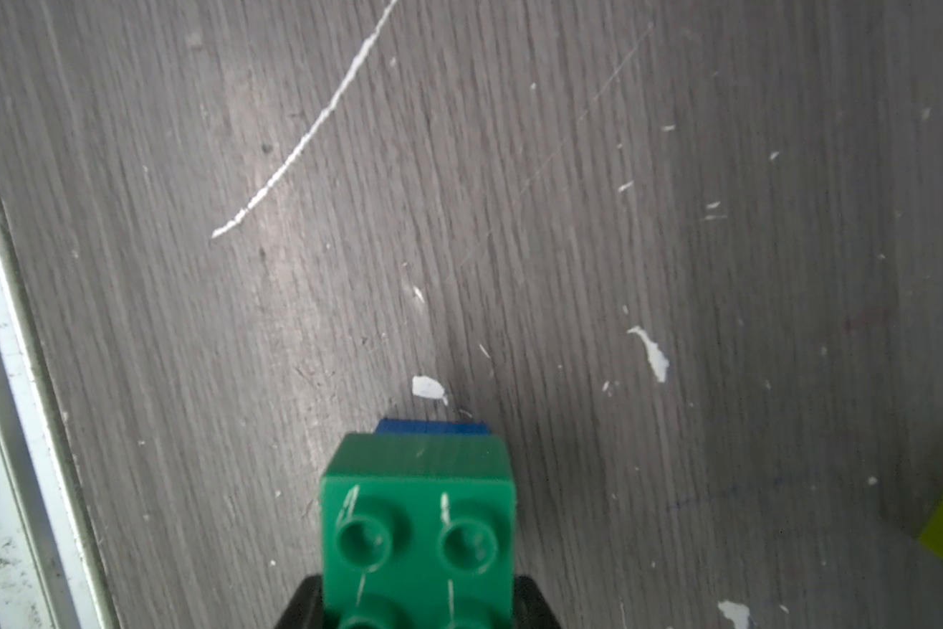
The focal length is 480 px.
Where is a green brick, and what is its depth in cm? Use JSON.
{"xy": [416, 495], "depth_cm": 7.6}
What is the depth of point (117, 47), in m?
0.133
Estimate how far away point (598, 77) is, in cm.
12.0
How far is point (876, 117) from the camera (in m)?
0.114
